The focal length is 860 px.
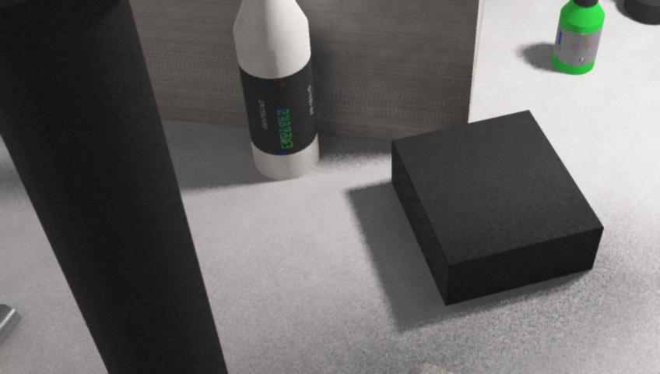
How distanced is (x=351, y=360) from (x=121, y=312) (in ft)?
1.47

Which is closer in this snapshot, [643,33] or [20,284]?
[20,284]

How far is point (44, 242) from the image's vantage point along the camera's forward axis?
93.2 cm

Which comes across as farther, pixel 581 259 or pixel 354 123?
pixel 354 123

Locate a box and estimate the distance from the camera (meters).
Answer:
(493, 206), 0.846 meters

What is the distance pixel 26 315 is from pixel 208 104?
0.32m

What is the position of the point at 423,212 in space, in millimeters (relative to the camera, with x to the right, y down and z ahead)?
(92, 25, 852)

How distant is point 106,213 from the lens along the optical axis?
34.7cm

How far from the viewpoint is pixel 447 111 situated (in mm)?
957

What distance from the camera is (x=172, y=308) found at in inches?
15.97

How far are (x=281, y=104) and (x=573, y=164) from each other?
0.34m

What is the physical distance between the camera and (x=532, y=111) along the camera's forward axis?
3.391ft

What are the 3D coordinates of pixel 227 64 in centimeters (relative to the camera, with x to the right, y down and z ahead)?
(-11.6, -13.9, 97.0)

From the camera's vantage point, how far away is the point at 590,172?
0.96 metres

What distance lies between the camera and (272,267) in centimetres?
89.3

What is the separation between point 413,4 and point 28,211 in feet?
1.59

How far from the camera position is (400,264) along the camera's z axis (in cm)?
88.7
